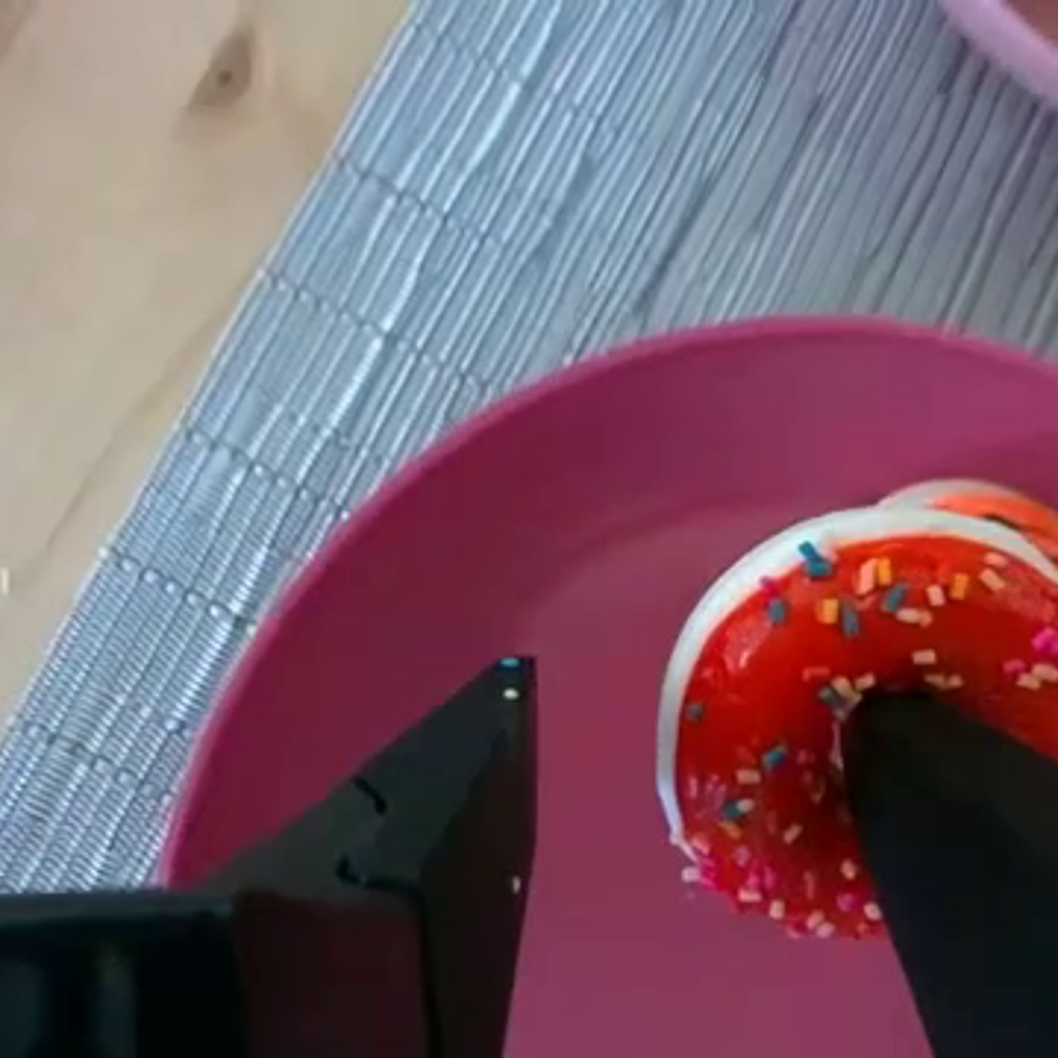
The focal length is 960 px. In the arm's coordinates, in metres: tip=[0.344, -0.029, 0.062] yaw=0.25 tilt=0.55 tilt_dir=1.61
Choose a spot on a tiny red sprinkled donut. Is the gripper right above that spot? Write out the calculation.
Tiny red sprinkled donut: at (771, 662)
Where the gripper would land: (704, 702)
Error right in the image ≈ 0.003 m
Error up in the image ≈ 0.004 m
Image right, in the arm's axes = (cos(yaw), sin(yaw)) = (cos(0.25), sin(0.25)) = (0.969, 0.247)
Image up, in the arm's axes = (-sin(yaw), cos(yaw)) = (-0.247, 0.969)
Move = error right * image right + error up * image up = 0.003 * (0.969, 0.247) + 0.004 * (-0.247, 0.969) = (0.002, 0.005) m
New position = tip + move = (0.344, -0.029) + (0.002, 0.005) = (0.346, -0.024) m
Distance to move = sqrt(0.002^2 + 0.005^2) = 0.005 m
Lined up (within 0.02 m)? 0.005 < 0.02, so yes
